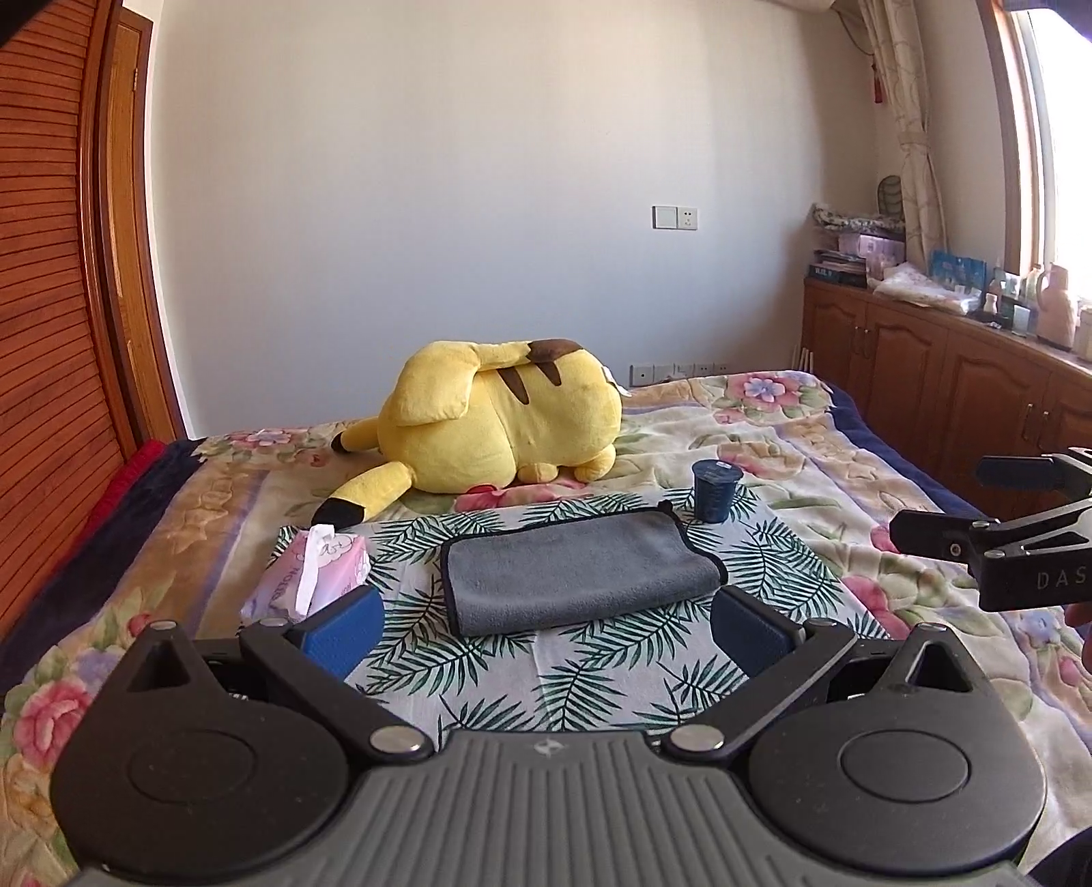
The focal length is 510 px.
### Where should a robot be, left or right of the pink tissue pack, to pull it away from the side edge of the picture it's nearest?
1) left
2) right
2

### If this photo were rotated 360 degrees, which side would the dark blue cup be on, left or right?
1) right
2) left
1

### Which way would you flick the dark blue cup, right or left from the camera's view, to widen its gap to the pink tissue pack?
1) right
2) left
1

